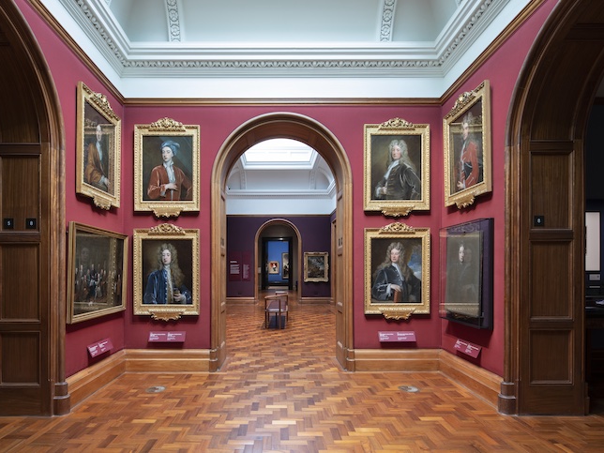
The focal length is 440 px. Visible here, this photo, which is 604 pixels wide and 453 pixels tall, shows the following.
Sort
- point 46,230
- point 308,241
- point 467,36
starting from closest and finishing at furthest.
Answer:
point 46,230, point 467,36, point 308,241

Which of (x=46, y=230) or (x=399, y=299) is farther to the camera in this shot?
(x=399, y=299)

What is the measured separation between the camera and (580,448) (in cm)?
446

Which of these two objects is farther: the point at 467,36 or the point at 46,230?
the point at 467,36

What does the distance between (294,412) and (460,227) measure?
3.64 m

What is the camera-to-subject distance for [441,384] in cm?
682

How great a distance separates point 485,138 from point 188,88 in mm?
4982

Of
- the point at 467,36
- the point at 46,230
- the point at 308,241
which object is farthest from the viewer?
the point at 308,241

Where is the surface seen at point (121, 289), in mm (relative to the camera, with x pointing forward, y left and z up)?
(7273, 3040, -1058)

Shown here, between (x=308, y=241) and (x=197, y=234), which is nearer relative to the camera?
(x=197, y=234)

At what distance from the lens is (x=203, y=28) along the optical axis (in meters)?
7.60

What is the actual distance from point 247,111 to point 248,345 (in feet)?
17.0

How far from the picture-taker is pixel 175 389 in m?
6.41

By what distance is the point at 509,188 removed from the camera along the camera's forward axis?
18.2ft

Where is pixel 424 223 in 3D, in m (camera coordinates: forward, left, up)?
(7.83, -2.16, 0.05)

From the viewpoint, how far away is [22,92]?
5.06 m

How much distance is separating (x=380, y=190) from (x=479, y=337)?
2889 mm

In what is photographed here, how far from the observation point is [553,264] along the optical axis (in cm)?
548

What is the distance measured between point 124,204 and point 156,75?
7.76ft

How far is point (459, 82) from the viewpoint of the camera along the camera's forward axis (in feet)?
23.2

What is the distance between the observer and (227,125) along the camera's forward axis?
7.80 metres

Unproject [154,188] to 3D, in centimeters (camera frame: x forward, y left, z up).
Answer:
(759, 259, 67)

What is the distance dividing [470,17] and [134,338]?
7.35 metres
